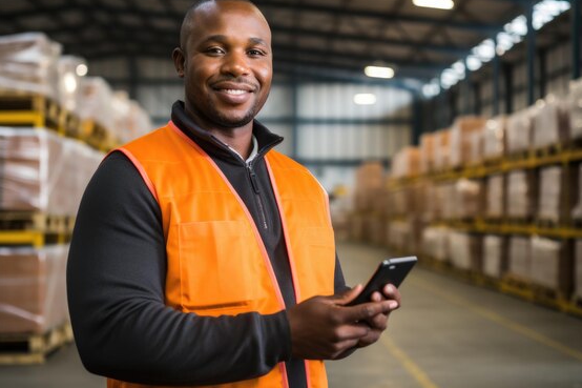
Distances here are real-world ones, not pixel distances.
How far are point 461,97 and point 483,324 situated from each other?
2004 cm

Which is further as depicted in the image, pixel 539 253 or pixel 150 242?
pixel 539 253

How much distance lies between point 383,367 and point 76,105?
12.1ft

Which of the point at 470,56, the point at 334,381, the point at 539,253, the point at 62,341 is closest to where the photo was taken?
the point at 334,381

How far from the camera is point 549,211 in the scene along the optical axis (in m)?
9.26

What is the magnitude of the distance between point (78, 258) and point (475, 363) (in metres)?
5.31

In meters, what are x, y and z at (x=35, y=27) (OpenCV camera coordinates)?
(-8.08, -5.24, 24.12)

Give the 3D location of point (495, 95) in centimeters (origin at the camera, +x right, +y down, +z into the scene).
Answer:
(460, -222, 1738)

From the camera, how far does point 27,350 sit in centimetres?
614

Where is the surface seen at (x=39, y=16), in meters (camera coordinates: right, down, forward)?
(-7.75, -5.47, 23.52)

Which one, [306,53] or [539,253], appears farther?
[306,53]

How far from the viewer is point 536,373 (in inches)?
233

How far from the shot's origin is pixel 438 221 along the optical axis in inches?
598

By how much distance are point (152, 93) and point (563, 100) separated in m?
22.8

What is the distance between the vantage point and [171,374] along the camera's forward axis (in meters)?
1.46

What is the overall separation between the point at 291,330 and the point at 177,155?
475 mm

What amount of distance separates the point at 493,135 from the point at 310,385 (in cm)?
1021

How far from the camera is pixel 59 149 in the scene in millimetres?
6383

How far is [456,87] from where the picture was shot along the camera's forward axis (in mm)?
27545

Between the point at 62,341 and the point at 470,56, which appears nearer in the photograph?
the point at 62,341

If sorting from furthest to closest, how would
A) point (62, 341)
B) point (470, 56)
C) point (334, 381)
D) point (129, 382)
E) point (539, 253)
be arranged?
point (470, 56)
point (539, 253)
point (62, 341)
point (334, 381)
point (129, 382)

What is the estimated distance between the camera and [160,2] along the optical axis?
23.3 metres

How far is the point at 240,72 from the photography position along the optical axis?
1.67m
